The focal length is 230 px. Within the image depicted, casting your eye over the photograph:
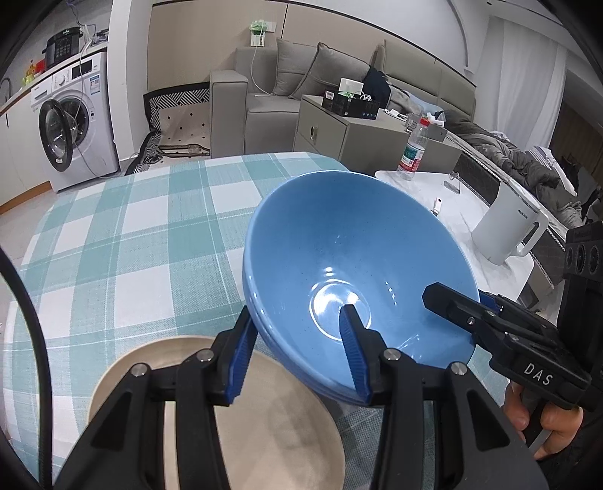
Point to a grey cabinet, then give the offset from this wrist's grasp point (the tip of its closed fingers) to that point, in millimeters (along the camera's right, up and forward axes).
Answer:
(339, 132), offset (134, 429, 563)

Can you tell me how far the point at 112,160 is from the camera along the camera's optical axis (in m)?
1.033

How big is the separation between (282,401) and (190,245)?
214 millimetres

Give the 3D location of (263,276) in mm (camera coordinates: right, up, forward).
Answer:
(-21, -15, 130)

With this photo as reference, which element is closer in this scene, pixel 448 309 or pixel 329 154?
pixel 448 309

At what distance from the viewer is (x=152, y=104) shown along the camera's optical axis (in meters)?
1.261

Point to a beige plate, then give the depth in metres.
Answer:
(264,426), 0.145 metres

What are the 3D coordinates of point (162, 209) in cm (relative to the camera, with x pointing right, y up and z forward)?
(-21.4, 6.5, 31.1)

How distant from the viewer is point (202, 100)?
4.716 ft

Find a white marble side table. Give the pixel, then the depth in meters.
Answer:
(467,211), 0.685 meters

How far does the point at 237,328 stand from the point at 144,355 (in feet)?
0.379

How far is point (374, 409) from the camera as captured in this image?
173mm

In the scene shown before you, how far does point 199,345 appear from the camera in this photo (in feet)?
0.517

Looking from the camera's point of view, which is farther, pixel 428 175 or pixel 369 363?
pixel 428 175

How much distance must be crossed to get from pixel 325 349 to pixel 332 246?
86 mm

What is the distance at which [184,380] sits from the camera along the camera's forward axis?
0.062 metres

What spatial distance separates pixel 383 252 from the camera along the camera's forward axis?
200mm

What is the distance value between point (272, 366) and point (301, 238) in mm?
100

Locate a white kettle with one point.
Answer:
(509, 226)

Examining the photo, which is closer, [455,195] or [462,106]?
[455,195]

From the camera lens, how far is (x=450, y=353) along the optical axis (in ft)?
0.402

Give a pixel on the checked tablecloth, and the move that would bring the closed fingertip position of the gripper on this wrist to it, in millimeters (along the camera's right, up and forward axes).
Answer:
(132,234), offset (-239, 58, 137)

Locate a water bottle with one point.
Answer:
(413, 151)
